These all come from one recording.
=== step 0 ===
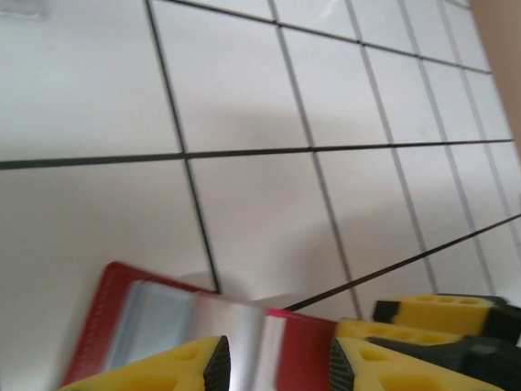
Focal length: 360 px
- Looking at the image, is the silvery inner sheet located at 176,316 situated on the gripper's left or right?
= left
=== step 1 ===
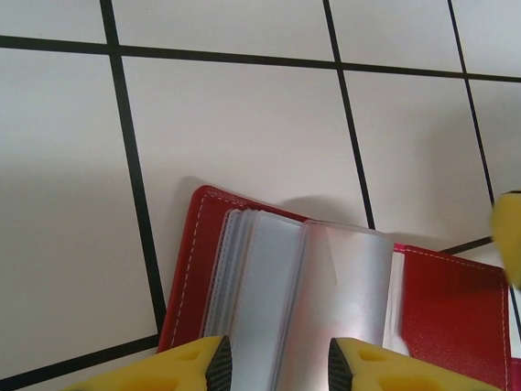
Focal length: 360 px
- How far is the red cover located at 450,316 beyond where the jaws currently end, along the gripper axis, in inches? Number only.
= 2.4
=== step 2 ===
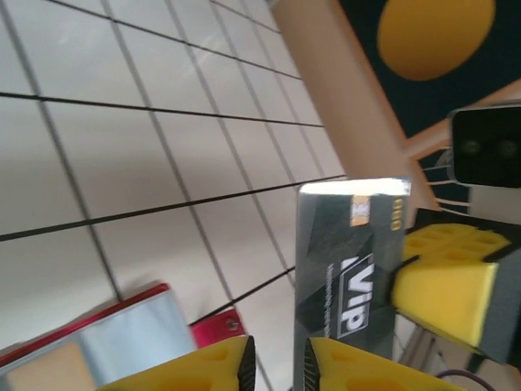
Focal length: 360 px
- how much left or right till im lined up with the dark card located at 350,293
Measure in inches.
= right by 1.0
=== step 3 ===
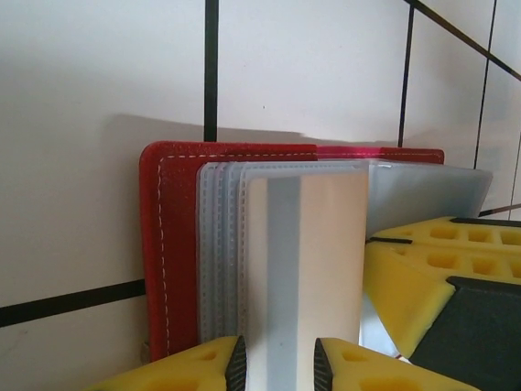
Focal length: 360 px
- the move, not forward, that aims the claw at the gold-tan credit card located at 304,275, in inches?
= right by 0.3, then up by 0.4
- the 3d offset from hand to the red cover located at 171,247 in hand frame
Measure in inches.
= left by 1.0, then up by 1.2, then forward by 0.1
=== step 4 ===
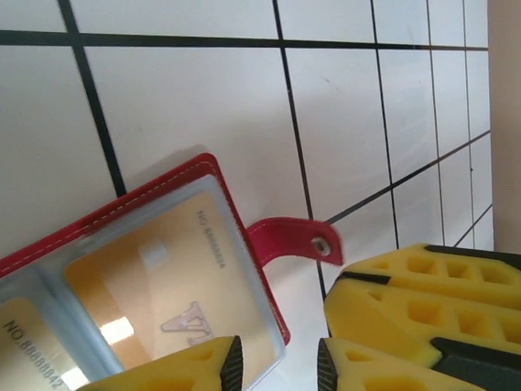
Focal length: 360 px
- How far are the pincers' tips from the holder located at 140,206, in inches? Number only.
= 2.8
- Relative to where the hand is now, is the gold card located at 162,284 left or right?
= left
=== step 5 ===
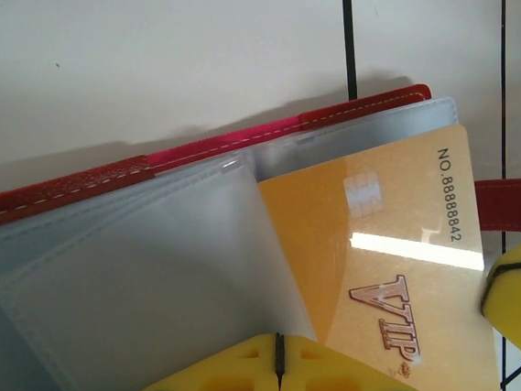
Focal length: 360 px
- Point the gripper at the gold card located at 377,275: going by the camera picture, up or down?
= up
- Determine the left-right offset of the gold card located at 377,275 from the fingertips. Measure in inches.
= right by 1.0
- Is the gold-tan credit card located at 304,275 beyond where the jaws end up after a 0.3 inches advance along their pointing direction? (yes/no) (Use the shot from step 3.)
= yes
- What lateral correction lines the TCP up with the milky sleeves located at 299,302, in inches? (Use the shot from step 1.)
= right by 0.3
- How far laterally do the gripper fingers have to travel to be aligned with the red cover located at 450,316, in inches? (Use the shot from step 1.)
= right by 3.1
